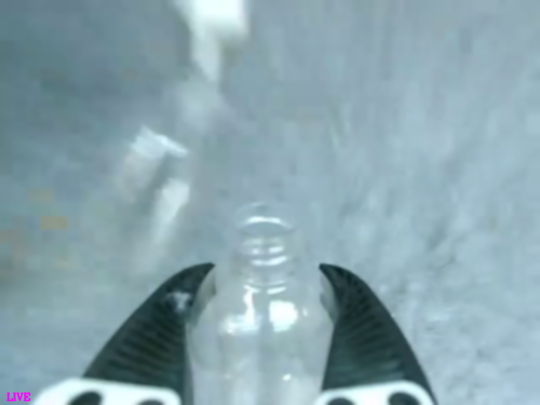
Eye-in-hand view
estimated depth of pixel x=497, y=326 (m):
0.216
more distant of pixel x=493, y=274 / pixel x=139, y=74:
pixel x=493, y=274
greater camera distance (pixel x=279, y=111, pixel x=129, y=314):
pixel x=129, y=314
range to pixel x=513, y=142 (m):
0.186
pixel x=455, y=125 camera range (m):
0.182
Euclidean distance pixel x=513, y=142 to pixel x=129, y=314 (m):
0.216
